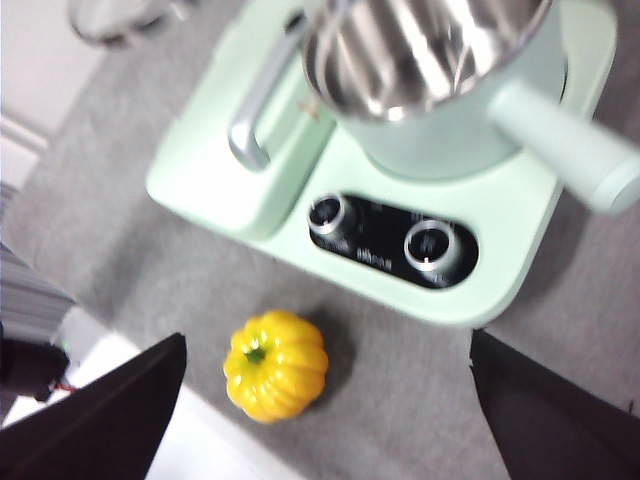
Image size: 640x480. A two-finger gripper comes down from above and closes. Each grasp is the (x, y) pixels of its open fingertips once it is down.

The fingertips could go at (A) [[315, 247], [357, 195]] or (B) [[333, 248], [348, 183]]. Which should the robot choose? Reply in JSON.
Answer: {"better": "A", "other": "blocked"}

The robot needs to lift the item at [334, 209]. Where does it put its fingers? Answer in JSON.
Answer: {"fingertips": [[306, 194], [370, 250]]}

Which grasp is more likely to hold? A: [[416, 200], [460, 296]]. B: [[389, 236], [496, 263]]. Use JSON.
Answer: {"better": "B", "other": "blocked"}

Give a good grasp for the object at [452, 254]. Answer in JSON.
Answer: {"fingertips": [[399, 263], [482, 243]]}

